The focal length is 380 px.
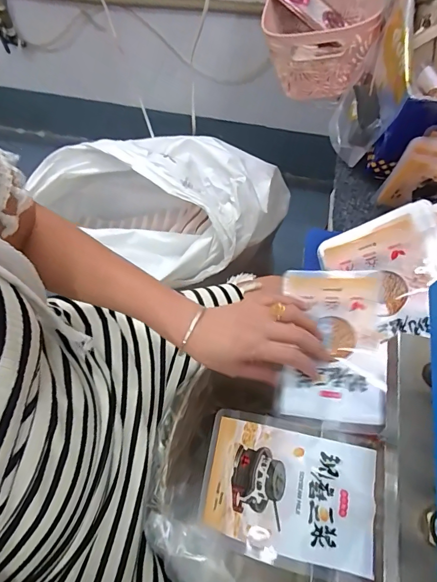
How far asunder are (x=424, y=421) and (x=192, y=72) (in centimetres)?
109.7

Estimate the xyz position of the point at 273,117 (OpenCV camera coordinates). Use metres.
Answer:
(0.163, -0.514, 1.105)

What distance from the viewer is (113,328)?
1.606 ft

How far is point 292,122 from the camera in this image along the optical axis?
1.111 meters

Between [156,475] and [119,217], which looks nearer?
[156,475]

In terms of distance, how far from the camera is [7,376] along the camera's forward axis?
231 millimetres

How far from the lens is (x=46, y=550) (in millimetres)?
364

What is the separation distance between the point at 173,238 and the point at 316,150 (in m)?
0.703

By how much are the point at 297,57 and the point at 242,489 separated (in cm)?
53.9

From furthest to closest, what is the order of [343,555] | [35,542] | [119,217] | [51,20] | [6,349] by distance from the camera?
1. [51,20]
2. [119,217]
3. [35,542]
4. [343,555]
5. [6,349]

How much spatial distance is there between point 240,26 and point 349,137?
680 millimetres

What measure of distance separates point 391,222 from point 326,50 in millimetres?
264

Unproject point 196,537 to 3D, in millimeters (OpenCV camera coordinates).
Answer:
(-26, 290, 445)

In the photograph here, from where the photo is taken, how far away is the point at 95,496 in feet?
1.370

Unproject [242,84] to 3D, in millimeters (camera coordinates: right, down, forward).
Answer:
(68, -582, 1051)

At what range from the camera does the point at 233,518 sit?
1.075ft

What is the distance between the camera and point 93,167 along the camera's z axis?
0.753 metres

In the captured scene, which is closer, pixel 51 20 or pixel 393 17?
pixel 393 17

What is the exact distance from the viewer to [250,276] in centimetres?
59.6

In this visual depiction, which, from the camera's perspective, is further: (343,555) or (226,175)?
(226,175)

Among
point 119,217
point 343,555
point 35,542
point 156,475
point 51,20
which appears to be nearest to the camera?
point 343,555

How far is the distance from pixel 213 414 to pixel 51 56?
1140 mm

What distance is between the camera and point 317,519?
306 millimetres
